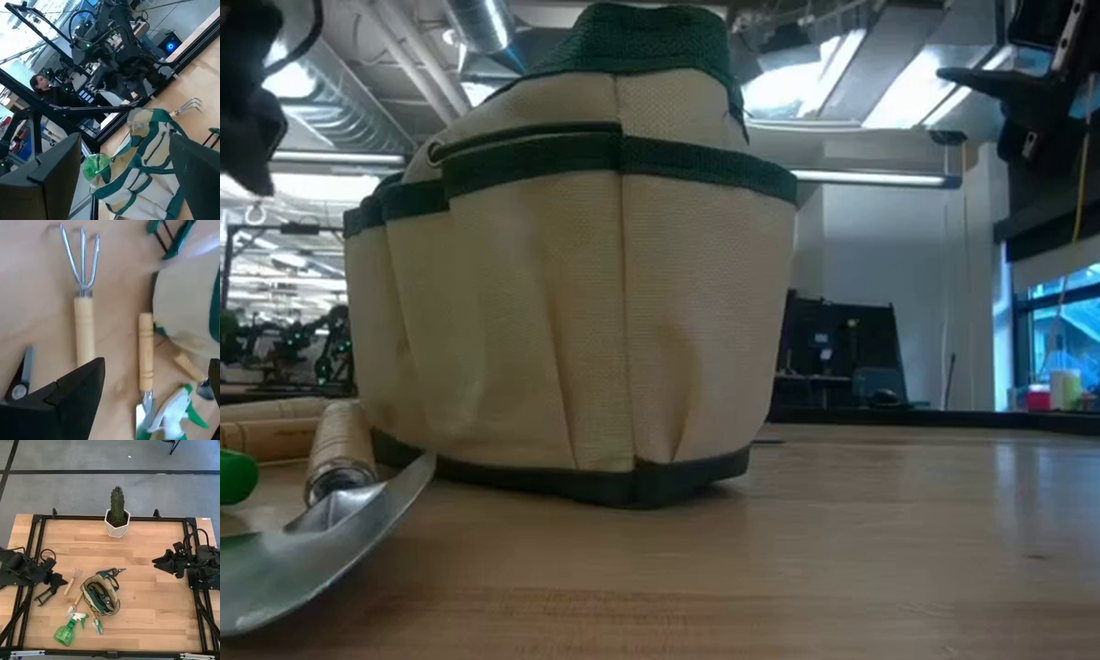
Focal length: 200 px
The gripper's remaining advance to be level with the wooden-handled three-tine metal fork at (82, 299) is 83mm.
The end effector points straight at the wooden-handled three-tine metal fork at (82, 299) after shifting 61mm left and 21mm up.
